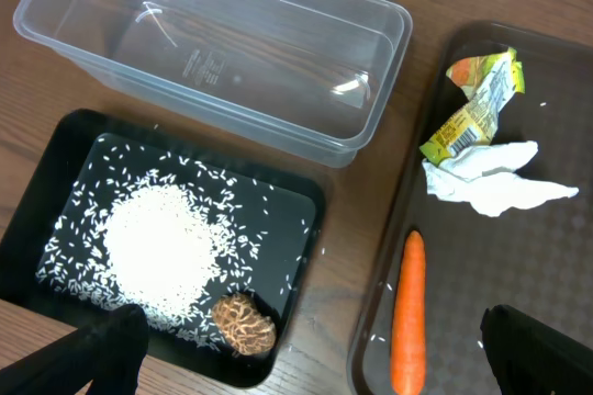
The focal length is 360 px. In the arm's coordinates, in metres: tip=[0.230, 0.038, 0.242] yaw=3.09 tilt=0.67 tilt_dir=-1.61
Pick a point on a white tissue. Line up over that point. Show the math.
White tissue: pixel (474, 179)
Where the gripper would land: (319, 288)
Error right in the picture ≈ 0.142 m
Error up in the picture ≈ 0.099 m
Picture right, in the arm's axes = (cos(yaw), sin(yaw)) = (cos(3.09), sin(3.09)) = (-0.999, 0.052)
Picture up, in the arm's axes = (-sin(yaw), cos(yaw)) = (-0.052, -0.999)
Move = error right · picture right + error up · picture up = 0.142 · (-0.999, 0.052) + 0.099 · (-0.052, -0.999) = (-0.147, -0.092) m
New position = tip + move = (0.230, 0.038) + (-0.147, -0.092) = (0.083, -0.054) m
Distance to move = √((-0.147)² + (-0.092)²) = 0.173 m
Lined up before moving (within 0.02 m)? 0.173 ≥ 0.02, so no
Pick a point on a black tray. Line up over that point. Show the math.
Black tray: pixel (521, 259)
Where the gripper would land: (319, 288)
Error right in the picture ≈ 0.194 m
Error up in the picture ≈ 0.028 m
Picture right, in the arm's axes = (cos(yaw), sin(yaw)) = (cos(3.09), sin(3.09)) = (-0.999, 0.052)
Picture up, in the arm's axes = (-sin(yaw), cos(yaw)) = (-0.052, -0.999)
Move = error right · picture right + error up · picture up = 0.194 · (-0.999, 0.052) + 0.028 · (-0.052, -0.999) = (-0.195, -0.018) m
New position = tip + move = (0.230, 0.038) + (-0.195, -0.018) = (0.035, 0.020) m
Distance to move = √((-0.195)² + (-0.018)²) = 0.196 m
Lined up before moving (within 0.02 m)? 0.196 ≥ 0.02, so no
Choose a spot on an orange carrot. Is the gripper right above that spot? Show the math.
Orange carrot: pixel (409, 313)
Where the gripper would land: (319, 288)
Error right in the picture ≈ 0.080 m
Error up in the picture ≈ -0.020 m
Picture right, in the arm's axes = (cos(yaw), sin(yaw)) = (cos(3.09), sin(3.09)) = (-0.999, 0.052)
Picture up, in the arm's axes = (-sin(yaw), cos(yaw)) = (-0.052, -0.999)
Move = error right · picture right + error up · picture up = 0.080 · (-0.999, 0.052) + (-0.020) · (-0.052, -0.999) = (-0.079, 0.024) m
New position = tip + move = (0.230, 0.038) + (-0.079, 0.024) = (0.151, 0.062) m
Distance to move = √((-0.079)² + 0.024²) = 0.083 m
Lined up (within 0.02 m)? 0.083 ≥ 0.02, so no
